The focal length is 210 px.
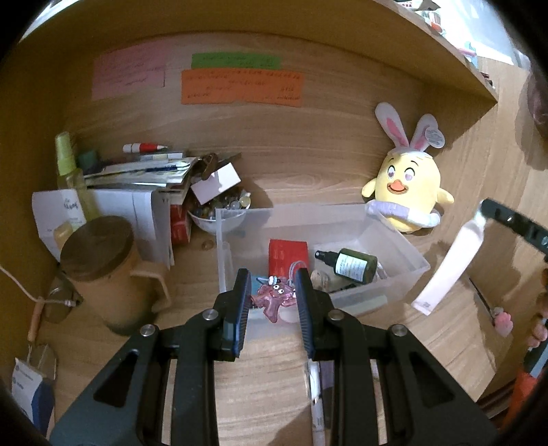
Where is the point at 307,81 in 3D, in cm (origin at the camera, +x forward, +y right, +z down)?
(31.3, 6.1, -25.0)

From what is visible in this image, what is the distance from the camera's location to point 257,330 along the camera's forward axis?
0.195m

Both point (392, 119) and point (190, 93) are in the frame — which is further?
point (392, 119)

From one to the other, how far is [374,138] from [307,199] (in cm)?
20.9

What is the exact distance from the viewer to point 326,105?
34.7cm

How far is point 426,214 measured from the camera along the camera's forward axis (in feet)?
1.060

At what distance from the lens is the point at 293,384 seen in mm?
167

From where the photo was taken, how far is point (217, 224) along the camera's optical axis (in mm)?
252

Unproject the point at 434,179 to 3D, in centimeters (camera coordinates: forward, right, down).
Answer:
(32.2, 31.7, -8.3)

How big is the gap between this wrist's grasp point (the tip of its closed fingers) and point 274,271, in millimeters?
144

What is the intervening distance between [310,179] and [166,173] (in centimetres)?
28.9

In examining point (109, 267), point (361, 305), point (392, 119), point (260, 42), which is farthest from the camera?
point (392, 119)

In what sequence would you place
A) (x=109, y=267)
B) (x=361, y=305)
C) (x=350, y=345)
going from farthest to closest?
1. (x=361, y=305)
2. (x=109, y=267)
3. (x=350, y=345)

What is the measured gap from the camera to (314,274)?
0.910 feet

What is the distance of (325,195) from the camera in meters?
0.460

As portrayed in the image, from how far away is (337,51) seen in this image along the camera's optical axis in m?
0.283

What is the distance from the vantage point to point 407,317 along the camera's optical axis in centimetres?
23.3

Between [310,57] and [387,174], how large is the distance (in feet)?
0.907

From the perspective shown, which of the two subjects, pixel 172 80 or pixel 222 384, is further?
pixel 172 80

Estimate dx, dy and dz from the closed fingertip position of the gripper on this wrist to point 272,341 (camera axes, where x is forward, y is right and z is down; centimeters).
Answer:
(7.9, -0.1, 9.9)

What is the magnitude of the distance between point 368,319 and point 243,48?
44.7 centimetres

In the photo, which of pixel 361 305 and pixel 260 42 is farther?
pixel 260 42

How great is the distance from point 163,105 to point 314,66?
0.271 meters

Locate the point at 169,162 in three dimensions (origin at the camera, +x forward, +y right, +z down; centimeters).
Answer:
(24.6, -13.8, -7.8)

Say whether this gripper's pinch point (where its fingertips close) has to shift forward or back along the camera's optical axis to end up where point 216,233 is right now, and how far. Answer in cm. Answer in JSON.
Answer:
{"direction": "forward", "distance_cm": 10.7}

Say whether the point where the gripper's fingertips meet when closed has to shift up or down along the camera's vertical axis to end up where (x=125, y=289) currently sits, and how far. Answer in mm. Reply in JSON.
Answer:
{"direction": "down", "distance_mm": 28}
